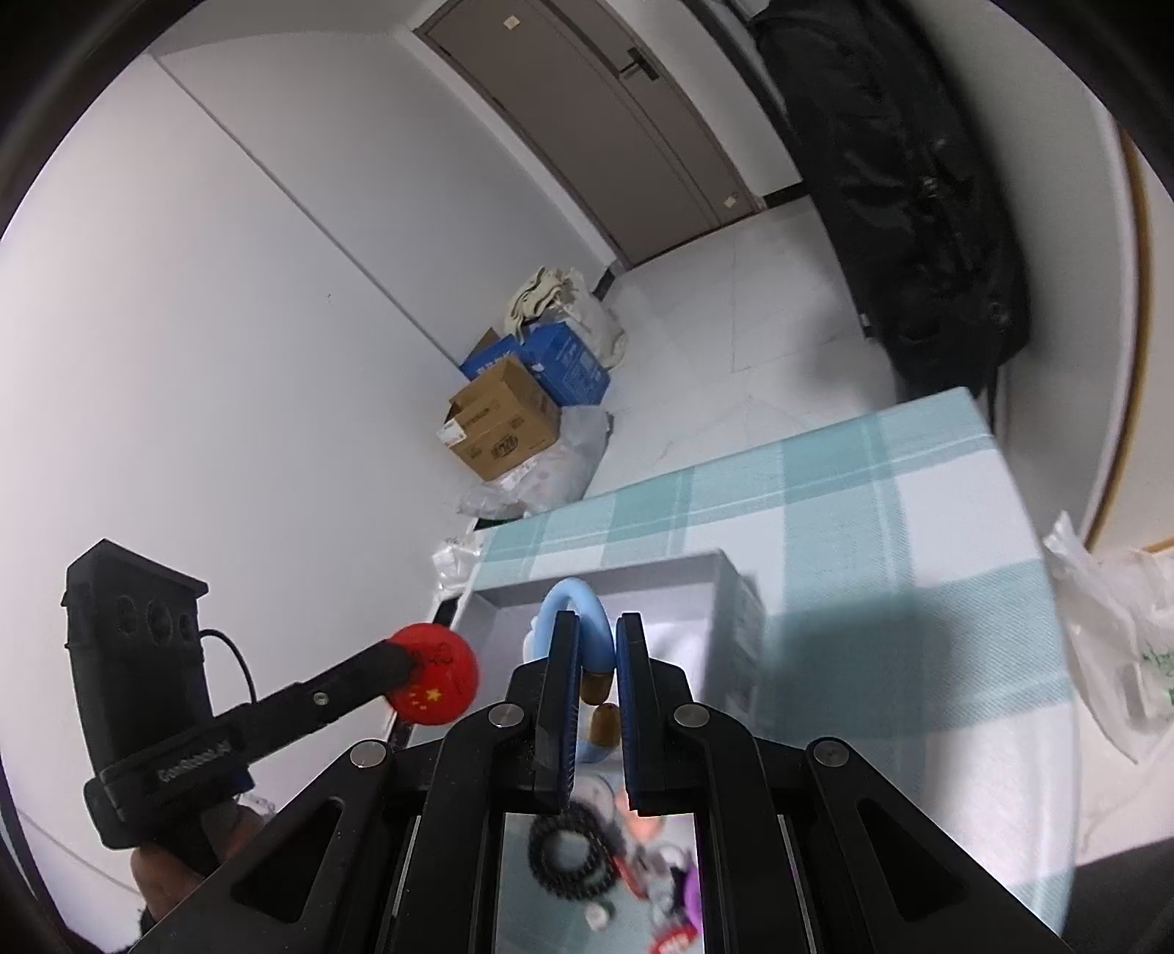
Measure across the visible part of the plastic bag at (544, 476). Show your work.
True span: about 42.5 cm
Endpoints: (495, 519), (610, 420)
Span in pixels = sqrt((610 - 495)^2 + (519 - 420)^2) = 152 px
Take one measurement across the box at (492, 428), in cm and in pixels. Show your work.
True span: about 29.6 cm
Endpoints: (459, 456), (542, 387)
Span in pixels = sqrt((542 - 459)^2 + (456 - 387)^2) = 108 px
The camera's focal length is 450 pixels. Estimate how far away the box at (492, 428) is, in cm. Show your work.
Depth = focal length * true span / span in pixels = 450 * 29.6 / 108 = 123.3 cm
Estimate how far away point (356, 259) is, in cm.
106.9
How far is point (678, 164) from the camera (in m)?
1.775
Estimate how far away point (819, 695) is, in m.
0.183
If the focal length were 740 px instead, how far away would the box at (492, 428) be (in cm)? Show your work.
Depth = focal length * true span / span in pixels = 740 * 29.6 / 108 = 202.8 cm
